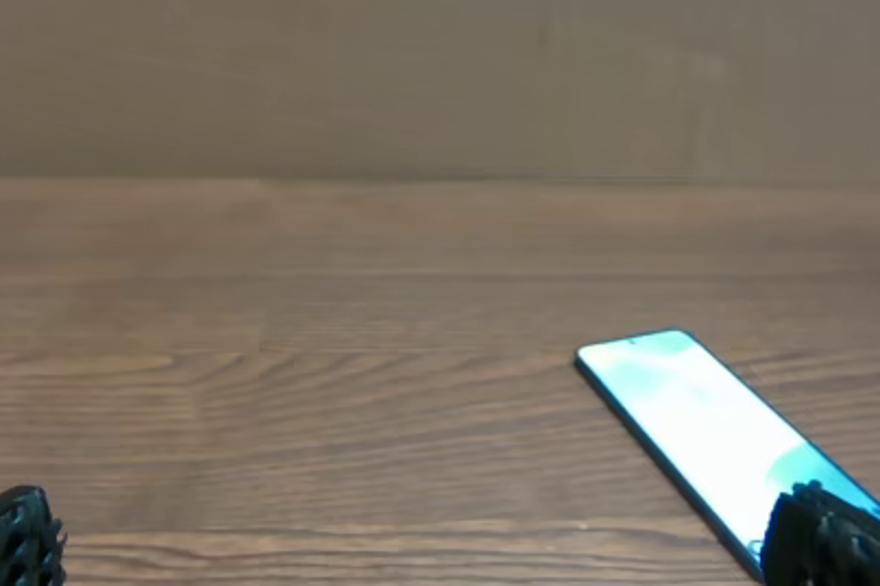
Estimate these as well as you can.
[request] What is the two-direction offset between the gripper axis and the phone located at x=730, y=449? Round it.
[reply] 6 inches to the right, 6 inches down
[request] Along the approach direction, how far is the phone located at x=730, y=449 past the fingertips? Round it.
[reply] 8 inches
